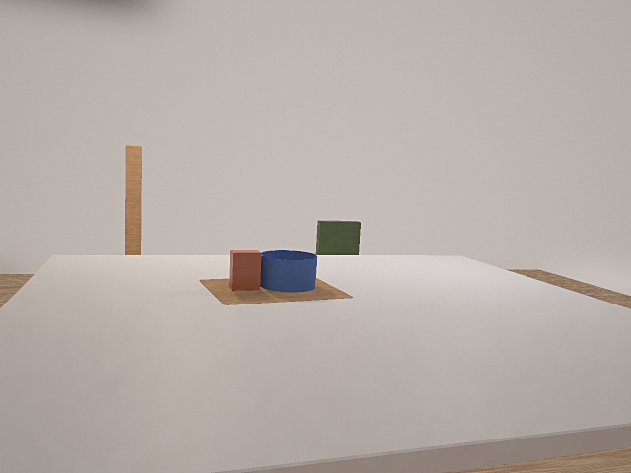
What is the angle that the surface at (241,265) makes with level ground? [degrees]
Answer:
90°
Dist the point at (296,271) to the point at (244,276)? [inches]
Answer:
4.2 inches
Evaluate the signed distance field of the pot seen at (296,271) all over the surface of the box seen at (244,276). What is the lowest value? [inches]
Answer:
0.3 inches
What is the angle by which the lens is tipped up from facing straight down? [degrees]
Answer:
83°
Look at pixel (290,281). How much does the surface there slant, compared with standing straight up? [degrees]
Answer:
2°
